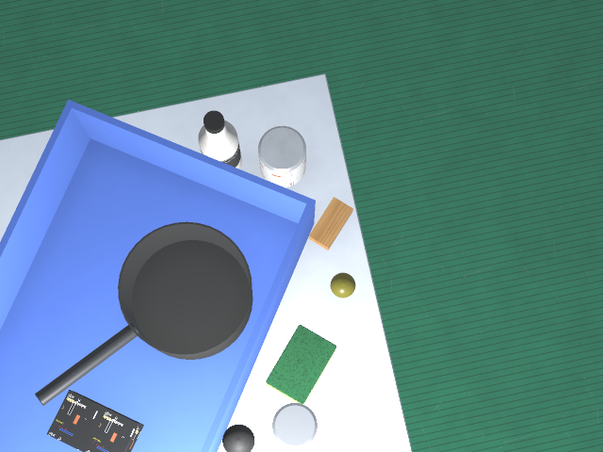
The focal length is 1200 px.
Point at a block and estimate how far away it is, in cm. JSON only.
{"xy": [331, 223], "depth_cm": 190.4}
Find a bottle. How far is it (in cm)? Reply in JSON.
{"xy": [220, 139], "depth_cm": 176.9}
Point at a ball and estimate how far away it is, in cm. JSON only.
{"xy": [238, 439], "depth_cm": 181.1}
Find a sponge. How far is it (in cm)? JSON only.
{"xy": [301, 364], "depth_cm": 185.2}
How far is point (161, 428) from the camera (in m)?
1.859
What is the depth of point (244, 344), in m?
1.886
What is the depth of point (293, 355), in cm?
185.5
